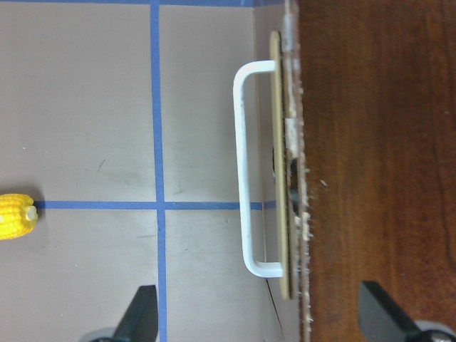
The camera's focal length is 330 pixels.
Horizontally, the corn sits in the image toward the left.
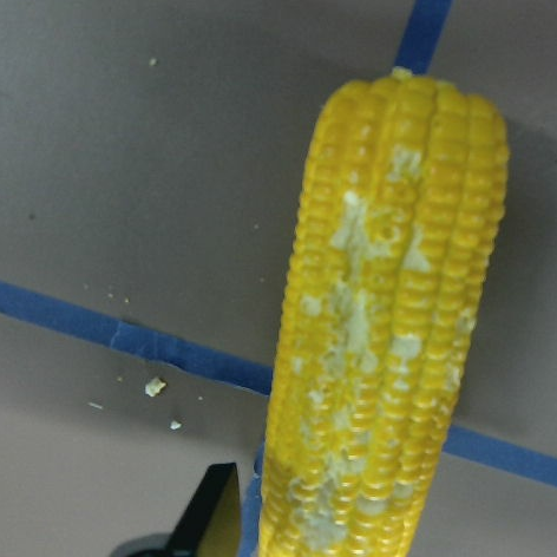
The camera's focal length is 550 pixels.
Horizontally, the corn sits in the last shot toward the right.
